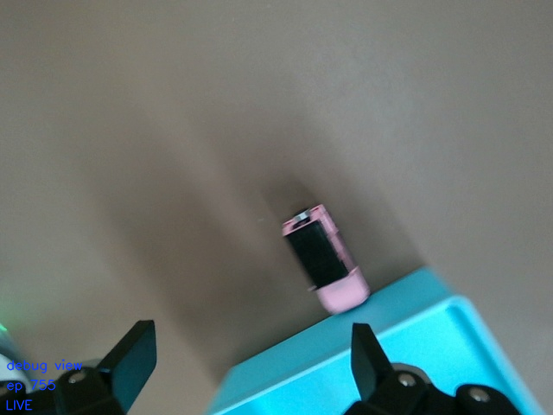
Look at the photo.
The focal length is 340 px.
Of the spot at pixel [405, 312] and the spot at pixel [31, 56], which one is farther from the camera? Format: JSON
{"estimate": "spot at pixel [31, 56]"}

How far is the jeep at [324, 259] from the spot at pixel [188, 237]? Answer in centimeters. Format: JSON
{"estimate_cm": 17.8}

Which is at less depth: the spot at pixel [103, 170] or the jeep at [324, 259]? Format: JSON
{"estimate": "jeep at [324, 259]"}

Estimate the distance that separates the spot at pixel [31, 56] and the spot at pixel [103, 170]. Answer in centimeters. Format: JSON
{"estimate_cm": 16.2}

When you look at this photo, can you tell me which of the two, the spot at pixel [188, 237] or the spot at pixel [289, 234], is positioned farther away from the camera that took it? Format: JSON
{"estimate": "spot at pixel [188, 237]"}

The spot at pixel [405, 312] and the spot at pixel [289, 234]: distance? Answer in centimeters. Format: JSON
{"estimate_cm": 13.7}

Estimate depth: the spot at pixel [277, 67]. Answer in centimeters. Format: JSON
{"estimate_cm": 36.7}

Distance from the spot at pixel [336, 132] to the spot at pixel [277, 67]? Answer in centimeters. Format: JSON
{"estimate_cm": 9.6}

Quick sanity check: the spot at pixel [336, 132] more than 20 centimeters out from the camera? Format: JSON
{"estimate": true}

